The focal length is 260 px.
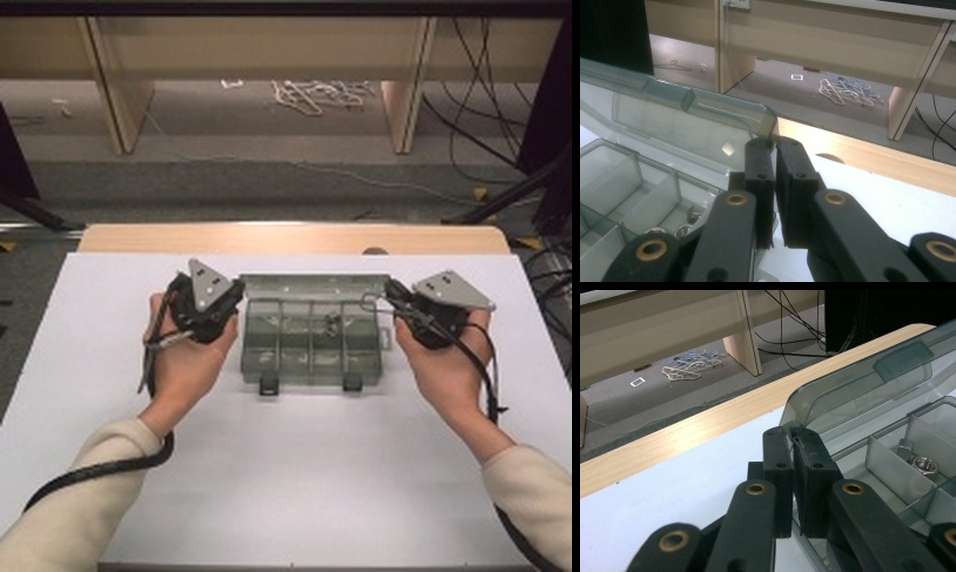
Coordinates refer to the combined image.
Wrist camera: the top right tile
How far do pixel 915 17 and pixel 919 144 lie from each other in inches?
28.97

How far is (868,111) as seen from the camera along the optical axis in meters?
1.93

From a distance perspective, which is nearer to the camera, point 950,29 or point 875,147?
point 875,147

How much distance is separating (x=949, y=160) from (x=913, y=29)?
76.0 centimetres

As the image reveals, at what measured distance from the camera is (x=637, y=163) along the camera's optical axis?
24.5cm

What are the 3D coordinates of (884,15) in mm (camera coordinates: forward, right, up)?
(1311, 579, 624)

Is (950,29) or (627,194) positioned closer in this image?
(627,194)

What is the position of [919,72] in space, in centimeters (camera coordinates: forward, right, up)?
(139.7, 78.9, 36.1)

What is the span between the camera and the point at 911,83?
145.7 centimetres

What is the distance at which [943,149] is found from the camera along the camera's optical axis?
63.01 inches

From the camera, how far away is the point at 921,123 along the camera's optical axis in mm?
1822

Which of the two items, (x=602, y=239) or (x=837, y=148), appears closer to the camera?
(x=602, y=239)

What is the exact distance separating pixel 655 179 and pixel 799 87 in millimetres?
1986

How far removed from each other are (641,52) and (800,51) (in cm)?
89.9

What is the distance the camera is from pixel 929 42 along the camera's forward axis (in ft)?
4.31

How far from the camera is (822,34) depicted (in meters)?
1.46

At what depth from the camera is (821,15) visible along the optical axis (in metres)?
1.41
